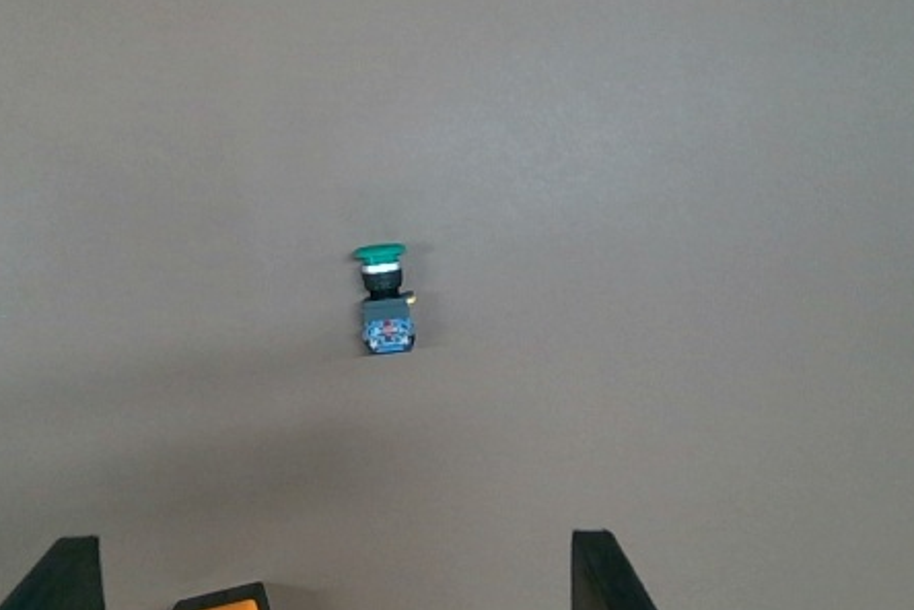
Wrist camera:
What's the offset between my fingertips and the green cap, per axis of my own frame? A rough figure will do. -> 0 centimeters to the right, 1 centimeter up, 41 centimeters forward.
